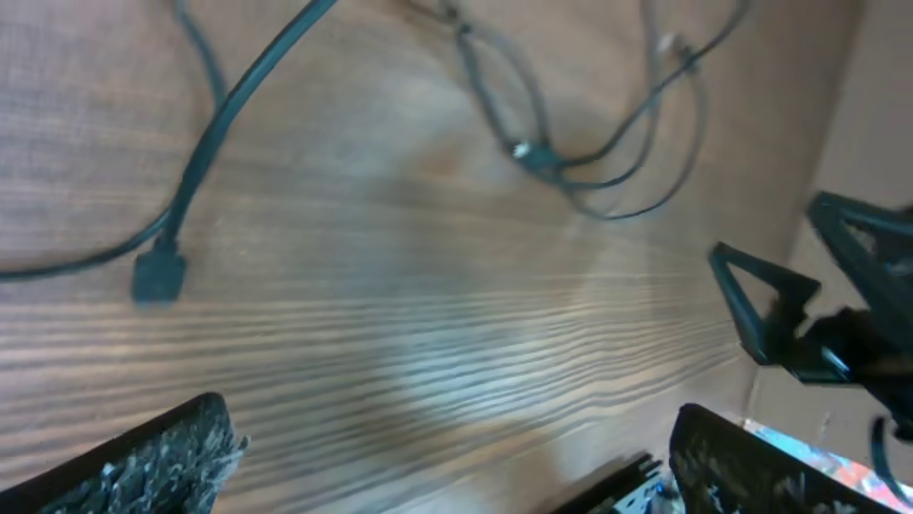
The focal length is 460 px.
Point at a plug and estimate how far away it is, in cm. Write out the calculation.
Position in the image: (160, 266)
Endpoints: (156, 303), (162, 246)
Span in pixels = √((162 − 156)² + (303 − 246)²) = 57 px
Actual span ≈ 2.2 cm
Depth = focal length × actual span ÷ span in pixels = 460 × 2.2 ÷ 57 = 17.8 cm
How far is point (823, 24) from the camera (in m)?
0.59
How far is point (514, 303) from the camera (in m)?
0.32
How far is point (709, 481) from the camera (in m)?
0.08
